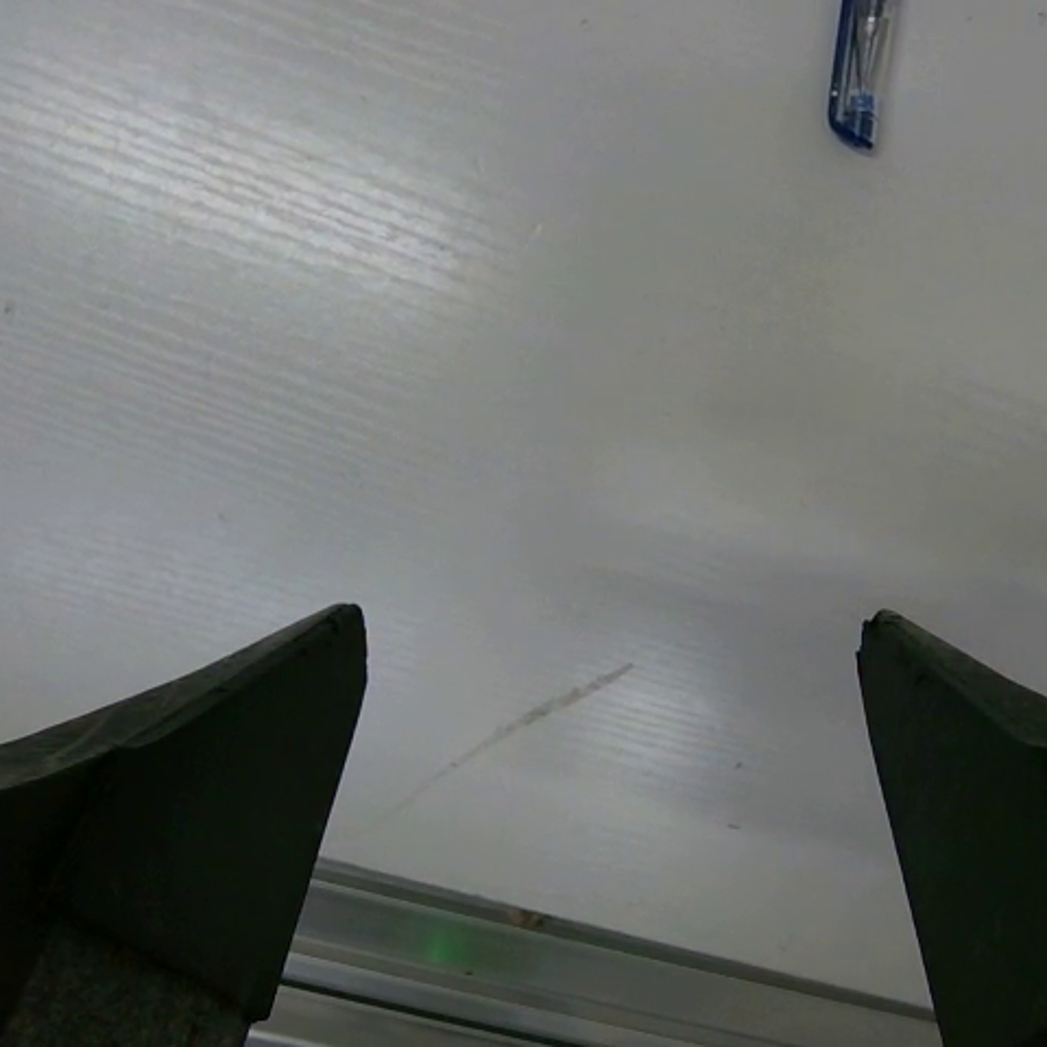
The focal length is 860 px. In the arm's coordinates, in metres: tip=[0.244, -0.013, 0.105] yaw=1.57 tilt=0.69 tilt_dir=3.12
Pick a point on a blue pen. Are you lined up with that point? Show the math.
Blue pen: at (849, 75)
Where the gripper would land if it went straight down: (617, 524)
Offset right in the image ~ 0.059 m
Offset up in the image ~ 0.117 m
Image right, in the arm's axes = (cos(yaw), sin(yaw)) = (cos(1.57), sin(1.57)) = (0.001, 1.000)
Image up, in the arm's axes = (-sin(yaw), cos(yaw)) = (-1.000, 0.001)
Move = offset right * image right + offset up * image up = 0.059 * (0.001, 1.000) + 0.117 * (-1.000, 0.001) = (-0.117, 0.059) m
Goal = tip + move = (0.244, -0.013) + (-0.117, 0.059) = (0.127, 0.046) m
Length of the move = sqrt((-0.117)**2 + 0.059**2) = 0.131 m
Lined up (within 0.02 m)? 0.131 >= 0.02, so no
